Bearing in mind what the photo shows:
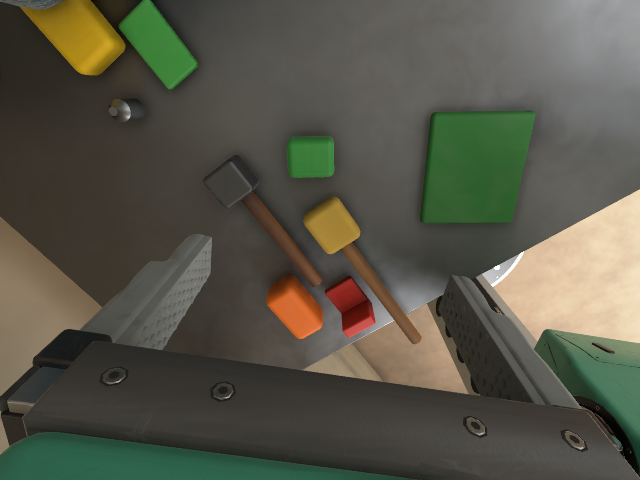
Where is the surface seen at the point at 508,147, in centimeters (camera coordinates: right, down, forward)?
(24.3, -11.9, 44.8)

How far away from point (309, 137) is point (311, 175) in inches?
1.86

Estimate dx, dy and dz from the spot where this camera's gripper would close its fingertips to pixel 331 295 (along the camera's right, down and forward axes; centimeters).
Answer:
(1.4, 7.1, 38.0)

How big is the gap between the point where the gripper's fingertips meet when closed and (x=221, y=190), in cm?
32.0

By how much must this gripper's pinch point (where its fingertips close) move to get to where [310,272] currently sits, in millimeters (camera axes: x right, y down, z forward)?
(-19, 32, 352)

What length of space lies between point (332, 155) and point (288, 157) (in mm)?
56

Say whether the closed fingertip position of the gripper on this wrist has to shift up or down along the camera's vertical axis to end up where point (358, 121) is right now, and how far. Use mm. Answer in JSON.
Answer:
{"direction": "up", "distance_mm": 170}

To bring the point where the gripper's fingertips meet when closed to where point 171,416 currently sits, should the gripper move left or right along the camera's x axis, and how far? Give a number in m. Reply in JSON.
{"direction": "left", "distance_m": 0.030}

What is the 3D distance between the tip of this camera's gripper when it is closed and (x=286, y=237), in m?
0.34

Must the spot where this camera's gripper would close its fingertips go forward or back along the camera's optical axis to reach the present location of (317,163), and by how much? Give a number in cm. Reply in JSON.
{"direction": "forward", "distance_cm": 27.6}

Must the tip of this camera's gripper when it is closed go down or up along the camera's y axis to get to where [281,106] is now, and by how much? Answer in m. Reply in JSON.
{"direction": "up", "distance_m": 0.187}

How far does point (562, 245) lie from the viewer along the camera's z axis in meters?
1.57

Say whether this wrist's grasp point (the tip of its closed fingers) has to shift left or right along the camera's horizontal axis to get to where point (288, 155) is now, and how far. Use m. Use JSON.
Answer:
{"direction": "left", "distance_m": 0.044}

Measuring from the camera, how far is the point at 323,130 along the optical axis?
456 mm

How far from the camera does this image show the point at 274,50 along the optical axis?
42.0cm

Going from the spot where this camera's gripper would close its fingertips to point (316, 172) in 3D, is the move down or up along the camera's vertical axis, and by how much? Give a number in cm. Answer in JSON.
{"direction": "up", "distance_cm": 10.2}

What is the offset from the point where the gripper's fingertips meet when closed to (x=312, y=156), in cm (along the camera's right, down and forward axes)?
(-1.4, -12.1, 27.2)

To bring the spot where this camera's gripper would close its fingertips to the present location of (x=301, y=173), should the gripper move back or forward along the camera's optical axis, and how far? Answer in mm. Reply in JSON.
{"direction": "forward", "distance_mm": 281}

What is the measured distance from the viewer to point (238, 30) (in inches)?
16.22
